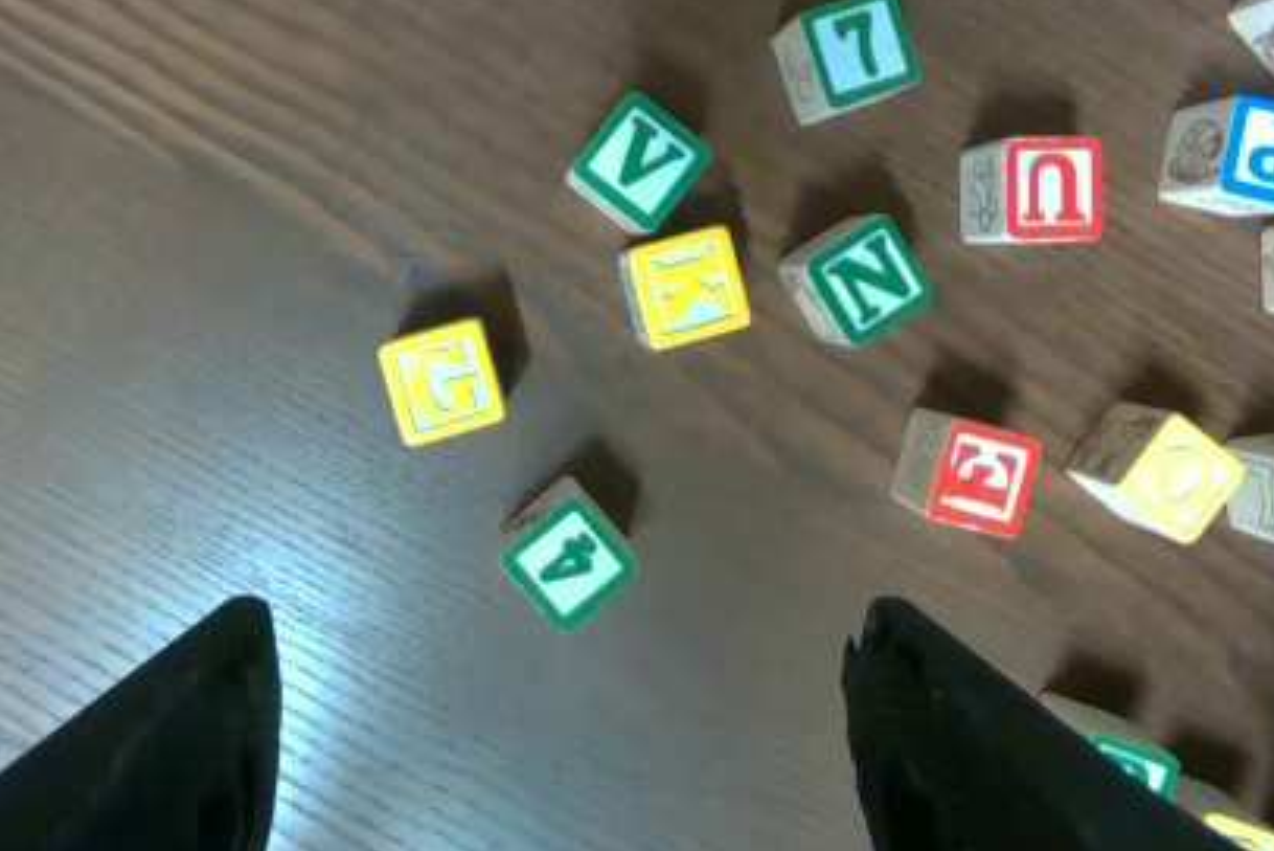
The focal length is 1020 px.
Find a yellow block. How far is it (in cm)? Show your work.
Pixel: (440, 375)
Opposite edges: (427, 330), (457, 436)
Span in pixels = √((457 − 427)² + (436 − 330)²) = 110 px
Physical span ≈ 3.1 cm
Depth = focal length × physical span / span in pixels = 1020 × 3.1 / 110 = 28.7 cm
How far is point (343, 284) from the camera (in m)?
0.319
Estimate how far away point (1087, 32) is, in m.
0.330
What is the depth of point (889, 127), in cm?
32.7
